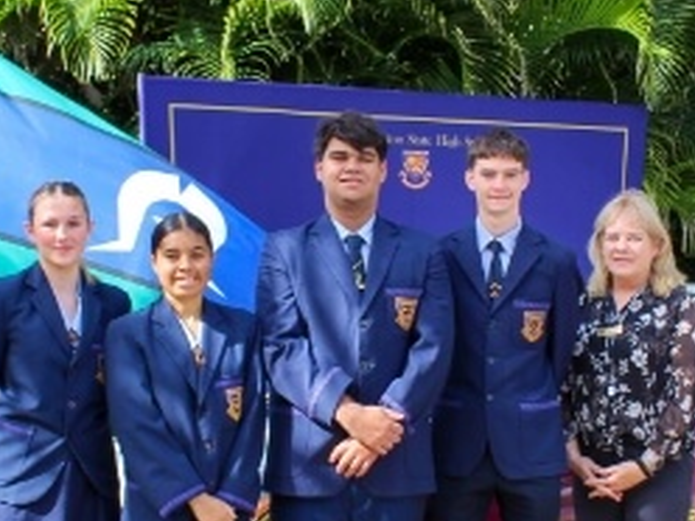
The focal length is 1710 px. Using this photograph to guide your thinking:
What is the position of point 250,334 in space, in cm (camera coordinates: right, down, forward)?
(-29, 22, 506)

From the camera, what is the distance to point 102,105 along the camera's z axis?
343 inches

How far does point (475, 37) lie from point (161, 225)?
412cm

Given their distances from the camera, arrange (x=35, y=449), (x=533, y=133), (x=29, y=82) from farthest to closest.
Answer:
1. (x=533, y=133)
2. (x=29, y=82)
3. (x=35, y=449)

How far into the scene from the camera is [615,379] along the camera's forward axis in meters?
5.48

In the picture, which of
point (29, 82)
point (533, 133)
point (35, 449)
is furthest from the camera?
point (533, 133)

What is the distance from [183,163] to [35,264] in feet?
4.21

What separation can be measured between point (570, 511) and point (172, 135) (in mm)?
1988

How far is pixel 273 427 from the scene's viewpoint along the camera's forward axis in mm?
5072

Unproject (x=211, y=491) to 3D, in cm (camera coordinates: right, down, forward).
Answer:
(-39, 67, 489)

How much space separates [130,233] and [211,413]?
104cm

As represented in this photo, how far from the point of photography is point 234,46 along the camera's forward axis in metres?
8.21

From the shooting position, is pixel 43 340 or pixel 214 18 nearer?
pixel 43 340

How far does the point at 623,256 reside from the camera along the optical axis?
5516 millimetres

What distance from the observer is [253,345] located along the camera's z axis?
5054mm

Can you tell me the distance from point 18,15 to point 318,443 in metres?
4.06

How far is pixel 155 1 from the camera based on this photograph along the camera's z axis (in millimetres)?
8656

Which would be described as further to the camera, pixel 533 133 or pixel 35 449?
pixel 533 133

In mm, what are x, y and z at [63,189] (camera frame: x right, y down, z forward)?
(-843, -212, 5045)

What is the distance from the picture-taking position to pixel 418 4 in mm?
8738

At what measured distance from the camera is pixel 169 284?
4998 millimetres

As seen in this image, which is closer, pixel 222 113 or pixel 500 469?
pixel 500 469

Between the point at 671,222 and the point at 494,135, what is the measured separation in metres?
4.33
